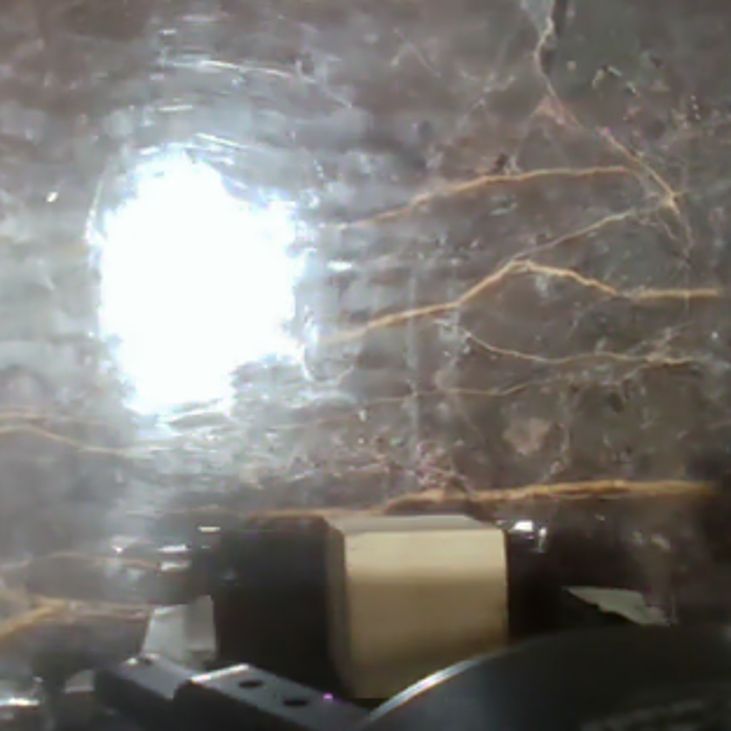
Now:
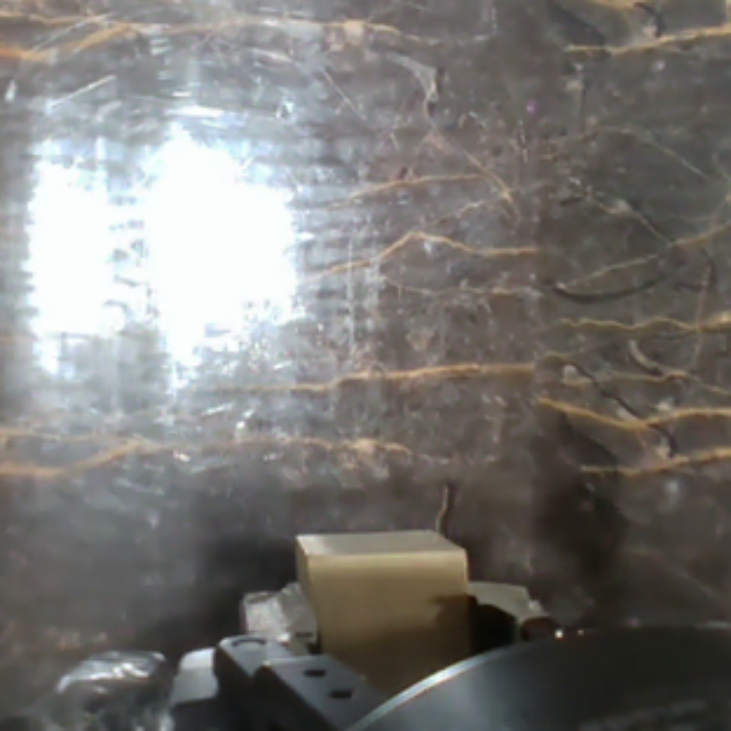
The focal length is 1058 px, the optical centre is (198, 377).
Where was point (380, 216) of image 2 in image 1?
[462, 234]
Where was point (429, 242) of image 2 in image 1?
[544, 277]
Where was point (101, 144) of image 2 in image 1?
[9, 111]
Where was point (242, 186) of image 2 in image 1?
[237, 182]
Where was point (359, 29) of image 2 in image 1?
out of view
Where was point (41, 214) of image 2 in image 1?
out of view
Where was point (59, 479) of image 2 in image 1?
out of view
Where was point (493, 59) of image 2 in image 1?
out of view
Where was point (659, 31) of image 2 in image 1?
out of view
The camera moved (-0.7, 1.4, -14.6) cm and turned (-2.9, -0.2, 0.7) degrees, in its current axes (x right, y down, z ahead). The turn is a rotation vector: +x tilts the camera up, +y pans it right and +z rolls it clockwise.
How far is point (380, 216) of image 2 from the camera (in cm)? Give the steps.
Match in image 1: (462, 234)
Lens distortion: small
With the camera's turn undone = (462, 234) rotated by (2.9, 0.2, -0.7) degrees = (466, 176)
Shift in x = 466 - 380 = 86 px
Pixels from centre = 466 - 198 = 268 px
Depth = (focal length × move right - pixels from centre × move ahead) / shift = (1058 × (-0.7) - 268 × (-14.6)) / 86 = (-740.6 - (-3912.8)) / 86 = 3172.2 / 86 = 36.9 cm
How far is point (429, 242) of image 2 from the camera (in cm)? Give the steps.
Match in image 1: (544, 277)
Lens distortion: small
With the camera's turn undone = (544, 277) rotated by (2.9, 0.2, -0.7) degrees = (549, 218)
Shift in x = 549 - 429 = 120 px
Pixels from centre = 549 - 198 = 351 px
Depth = (focal length × move right - pixels from centre × move ahead) / shift = (1058 × (-0.7) - 351 × (-14.6)) / 120 = (-740.6 - (-5124.6)) / 120 = 4384 / 120 = 36.5 cm
